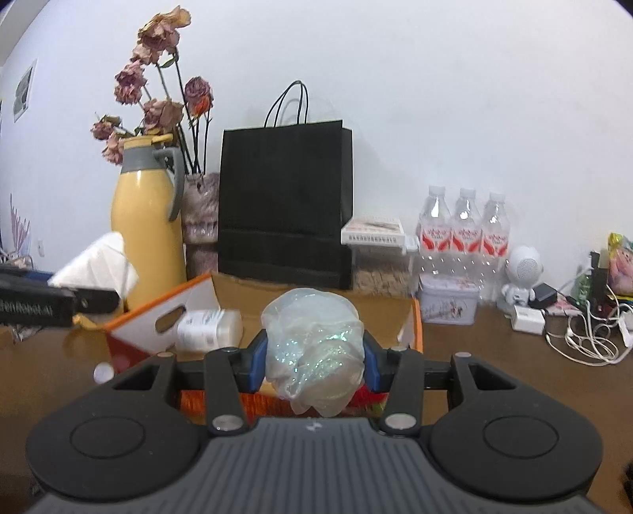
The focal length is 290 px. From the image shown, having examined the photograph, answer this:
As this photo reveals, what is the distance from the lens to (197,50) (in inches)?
22.76

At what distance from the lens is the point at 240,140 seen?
51.2 cm

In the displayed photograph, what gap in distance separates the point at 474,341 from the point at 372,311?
17.3 cm

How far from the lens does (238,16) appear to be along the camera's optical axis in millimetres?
527

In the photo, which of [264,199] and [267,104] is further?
[267,104]

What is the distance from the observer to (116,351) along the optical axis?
260mm

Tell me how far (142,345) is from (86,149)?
940 mm

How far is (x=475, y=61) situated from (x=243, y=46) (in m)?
0.524

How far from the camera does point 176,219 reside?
474mm

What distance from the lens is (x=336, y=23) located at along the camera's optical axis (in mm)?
481

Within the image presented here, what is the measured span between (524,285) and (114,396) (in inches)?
24.22

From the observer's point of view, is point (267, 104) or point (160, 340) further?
point (267, 104)

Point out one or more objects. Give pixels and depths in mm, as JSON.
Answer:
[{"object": "iridescent bag", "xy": [314, 347], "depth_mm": 118}]

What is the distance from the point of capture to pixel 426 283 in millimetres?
467

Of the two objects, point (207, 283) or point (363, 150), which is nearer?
point (207, 283)

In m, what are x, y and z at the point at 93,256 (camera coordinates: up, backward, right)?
(0.006, -0.175, -0.166)

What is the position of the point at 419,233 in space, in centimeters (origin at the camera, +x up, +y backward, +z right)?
(5.9, -52.0, 19.1)

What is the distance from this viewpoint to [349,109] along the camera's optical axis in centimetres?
53.5
